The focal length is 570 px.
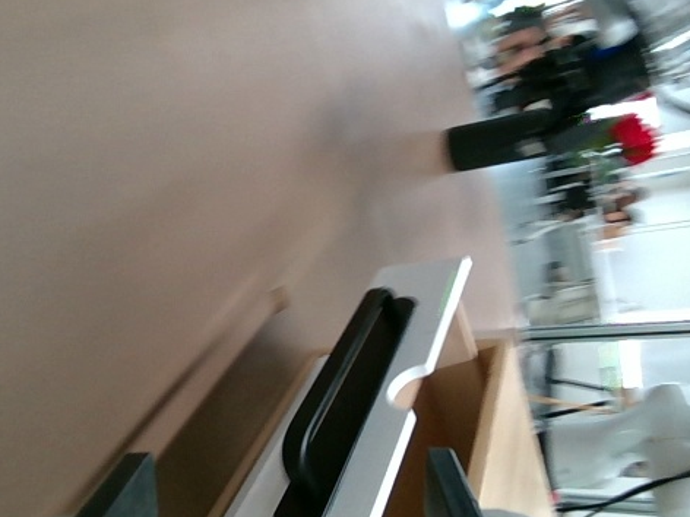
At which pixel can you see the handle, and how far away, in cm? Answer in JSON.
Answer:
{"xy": [338, 403], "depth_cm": 33.0}

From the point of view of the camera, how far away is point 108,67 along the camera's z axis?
403mm

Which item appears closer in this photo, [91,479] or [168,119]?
[91,479]

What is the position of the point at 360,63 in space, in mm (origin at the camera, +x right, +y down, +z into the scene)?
(22, -285, 825)

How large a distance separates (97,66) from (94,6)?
4.5cm

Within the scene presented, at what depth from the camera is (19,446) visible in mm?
312

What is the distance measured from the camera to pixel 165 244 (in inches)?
17.03

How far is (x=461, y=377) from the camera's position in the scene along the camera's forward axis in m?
0.506

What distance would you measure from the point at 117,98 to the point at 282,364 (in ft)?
0.937

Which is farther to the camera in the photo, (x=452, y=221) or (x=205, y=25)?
(x=452, y=221)

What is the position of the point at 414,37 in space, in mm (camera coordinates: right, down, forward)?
(132, -424, 1083)

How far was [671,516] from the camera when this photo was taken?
2.673ft

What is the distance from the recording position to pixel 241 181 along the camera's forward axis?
53.0 centimetres

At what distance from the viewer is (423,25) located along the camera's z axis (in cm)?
114.6

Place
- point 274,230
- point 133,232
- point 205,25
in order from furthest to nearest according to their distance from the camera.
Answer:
point 274,230 > point 205,25 > point 133,232

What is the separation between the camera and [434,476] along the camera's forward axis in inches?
5.43

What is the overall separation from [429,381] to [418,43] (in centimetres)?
78.6

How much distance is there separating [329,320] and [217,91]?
11.06 inches
